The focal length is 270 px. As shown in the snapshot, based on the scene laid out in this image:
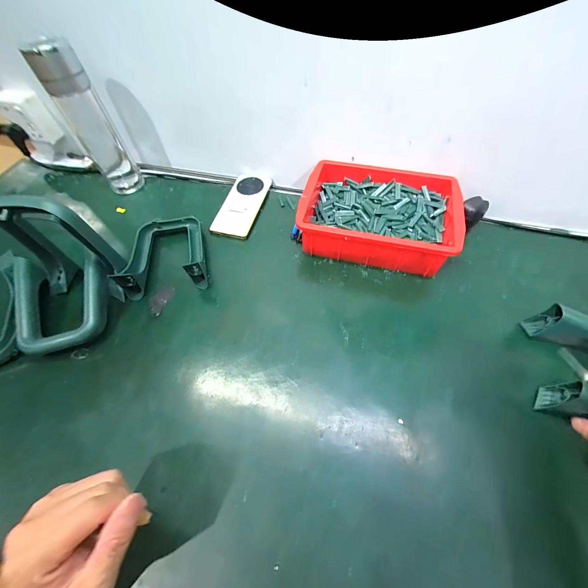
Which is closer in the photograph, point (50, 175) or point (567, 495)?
point (567, 495)

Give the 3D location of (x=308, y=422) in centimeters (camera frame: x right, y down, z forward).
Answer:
(1.8, 15.7, 33.4)

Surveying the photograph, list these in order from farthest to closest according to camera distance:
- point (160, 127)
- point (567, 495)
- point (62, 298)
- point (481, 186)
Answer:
point (160, 127), point (481, 186), point (62, 298), point (567, 495)

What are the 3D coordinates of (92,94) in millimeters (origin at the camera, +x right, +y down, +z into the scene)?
(-342, -338, 465)

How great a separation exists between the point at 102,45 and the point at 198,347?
537mm

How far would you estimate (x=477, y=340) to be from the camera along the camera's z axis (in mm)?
385

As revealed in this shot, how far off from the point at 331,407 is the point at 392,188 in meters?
0.388

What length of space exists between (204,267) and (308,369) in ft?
0.773

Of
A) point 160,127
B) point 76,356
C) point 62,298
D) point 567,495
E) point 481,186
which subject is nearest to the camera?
point 567,495

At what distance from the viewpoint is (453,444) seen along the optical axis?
0.316 m

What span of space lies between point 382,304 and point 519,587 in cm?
31.2

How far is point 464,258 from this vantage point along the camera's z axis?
1.528 ft

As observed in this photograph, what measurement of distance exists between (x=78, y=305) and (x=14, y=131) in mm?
506

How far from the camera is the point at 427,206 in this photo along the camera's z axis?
47.7 centimetres

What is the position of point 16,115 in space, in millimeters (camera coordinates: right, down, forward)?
(-585, -375, 577)

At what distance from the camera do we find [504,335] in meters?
0.389

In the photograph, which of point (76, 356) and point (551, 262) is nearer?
point (76, 356)

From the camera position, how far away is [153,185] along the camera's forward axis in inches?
23.58

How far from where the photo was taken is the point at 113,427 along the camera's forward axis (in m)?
0.336

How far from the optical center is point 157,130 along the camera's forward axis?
1.851 feet

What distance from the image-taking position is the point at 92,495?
8.48 inches

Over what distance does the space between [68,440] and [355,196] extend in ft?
1.831

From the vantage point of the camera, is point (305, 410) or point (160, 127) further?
point (160, 127)
